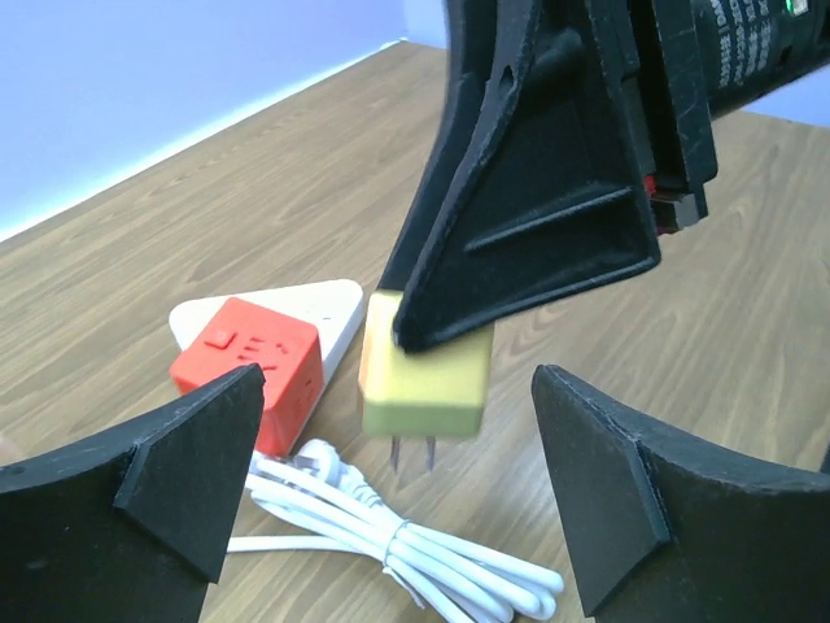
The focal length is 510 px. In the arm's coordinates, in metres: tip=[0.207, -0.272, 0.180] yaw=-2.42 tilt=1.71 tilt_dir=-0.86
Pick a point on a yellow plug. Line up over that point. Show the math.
Yellow plug: pixel (428, 395)
Spot straight below the gripper: (407, 416)
Gap right in the image ~ 0.007 m
Gap up in the image ~ 0.005 m
Image right, in the arm's axes = (cos(yaw), sin(yaw)) = (cos(-2.42), sin(-2.42)) = (-0.751, -0.661)
Image up, in the arm's axes = (-sin(yaw), cos(yaw)) = (0.661, -0.751)
Move = gap right * image right + gap up * image up = 0.007 * (-0.751, -0.661) + 0.005 * (0.661, -0.751) = (-0.002, -0.008) m
Target = tip + move = (0.207, -0.272) + (-0.002, -0.008) = (0.205, -0.280) m
Distance to move = sqrt((-0.002)**2 + (-0.008)**2) = 0.008 m
Lined up before moving (within 0.02 m)? 0.008 < 0.02, so yes
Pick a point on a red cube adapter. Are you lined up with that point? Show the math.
Red cube adapter: pixel (247, 334)
Spot straight below the gripper: (407, 416)
Gap right in the image ~ -0.095 m
Gap up in the image ~ 0.095 m
Image right, in the arm's axes = (cos(yaw), sin(yaw)) = (cos(-2.42), sin(-2.42)) = (-0.751, -0.661)
Image up, in the arm's axes = (-sin(yaw), cos(yaw)) = (0.661, -0.751)
Move = gap right * image right + gap up * image up = -0.095 * (-0.751, -0.661) + 0.095 * (0.661, -0.751) = (0.134, -0.009) m
Target = tip + move = (0.207, -0.272) + (0.134, -0.009) = (0.341, -0.281) m
Distance to move = sqrt(0.134**2 + (-0.009)**2) = 0.134 m
Lined up (within 0.02 m)? 0.134 >= 0.02, so no
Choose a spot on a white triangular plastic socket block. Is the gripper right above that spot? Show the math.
White triangular plastic socket block: pixel (330, 305)
Spot straight below the gripper: (407, 416)
Gap right in the image ~ -0.071 m
Gap up in the image ~ 0.177 m
Image right, in the arm's axes = (cos(yaw), sin(yaw)) = (cos(-2.42), sin(-2.42)) = (-0.751, -0.661)
Image up, in the arm's axes = (-sin(yaw), cos(yaw)) = (0.661, -0.751)
Move = gap right * image right + gap up * image up = -0.071 * (-0.751, -0.661) + 0.177 * (0.661, -0.751) = (0.170, -0.086) m
Target = tip + move = (0.207, -0.272) + (0.170, -0.086) = (0.377, -0.358) m
Distance to move = sqrt(0.170**2 + (-0.086)**2) = 0.191 m
Lined up (within 0.02 m)? 0.191 >= 0.02, so no
